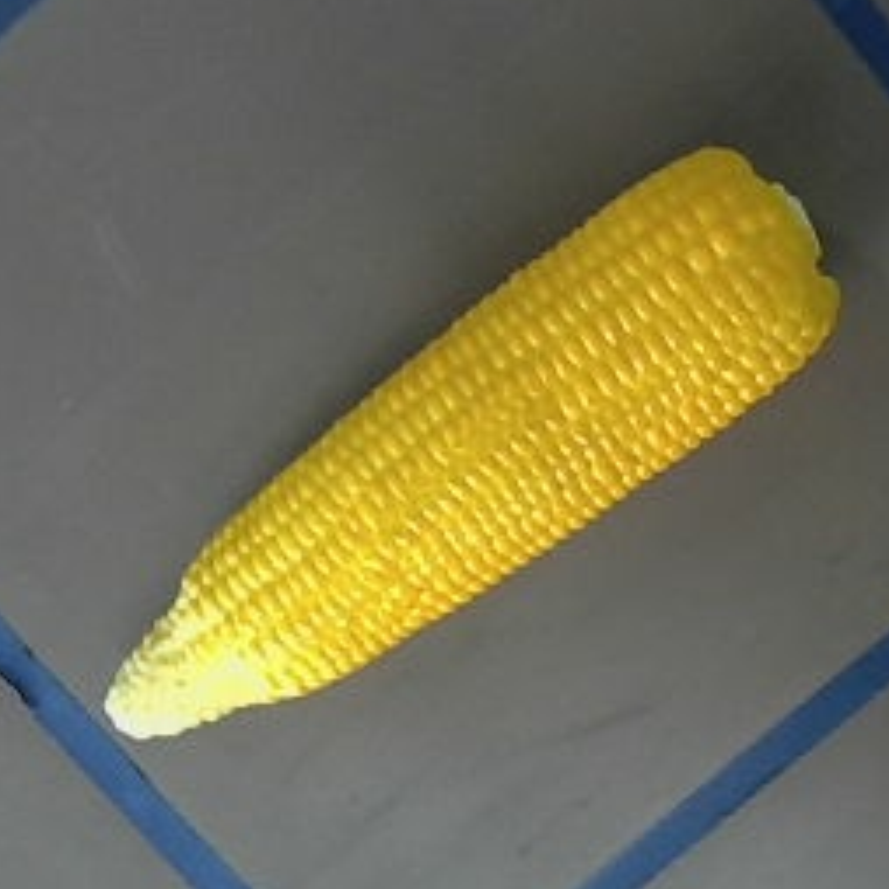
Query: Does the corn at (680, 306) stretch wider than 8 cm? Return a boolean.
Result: False
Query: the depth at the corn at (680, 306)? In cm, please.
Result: 32.1 cm
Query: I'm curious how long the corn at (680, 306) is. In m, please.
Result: 0.184 m
